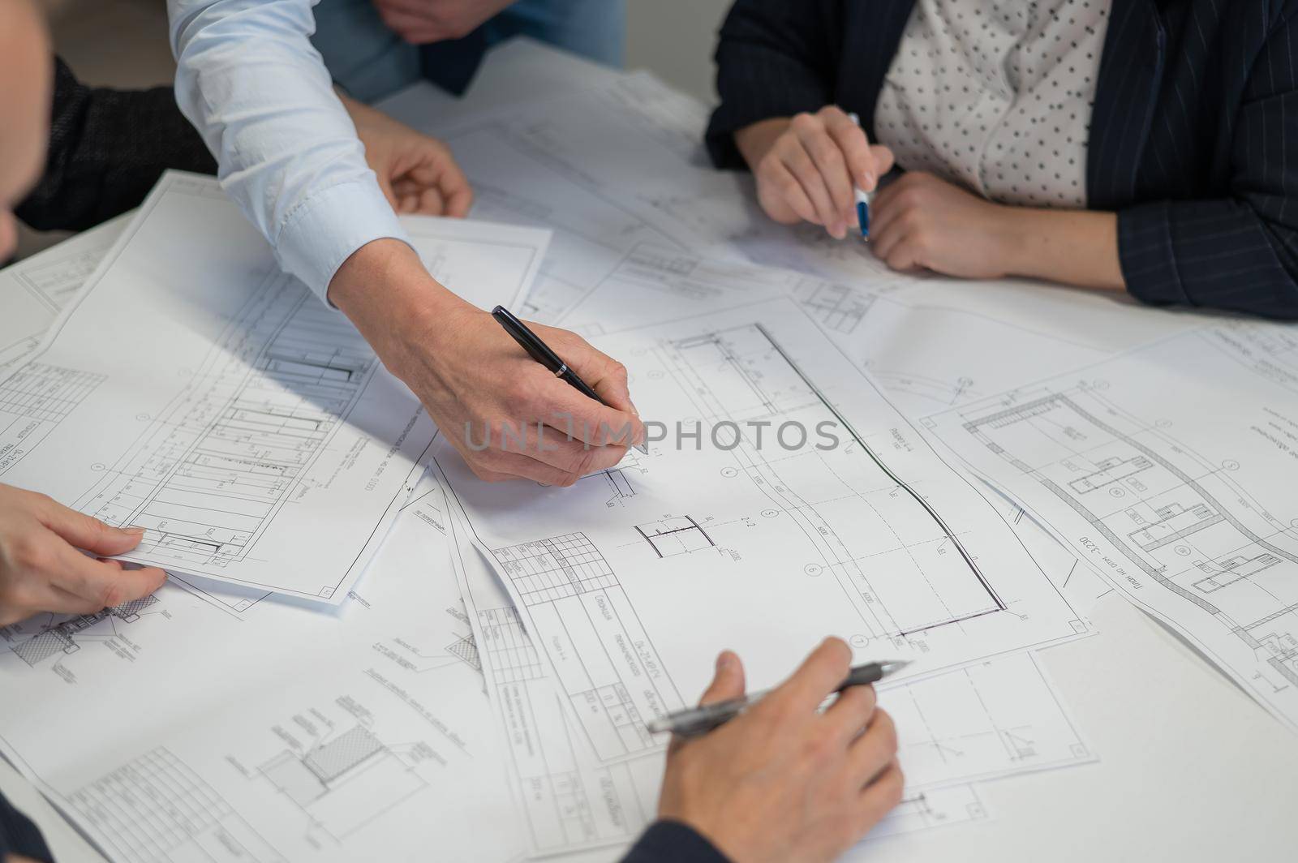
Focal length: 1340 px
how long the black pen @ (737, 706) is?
129 mm
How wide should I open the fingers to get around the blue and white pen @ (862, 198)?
12 mm
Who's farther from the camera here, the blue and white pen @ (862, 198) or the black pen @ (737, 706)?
the blue and white pen
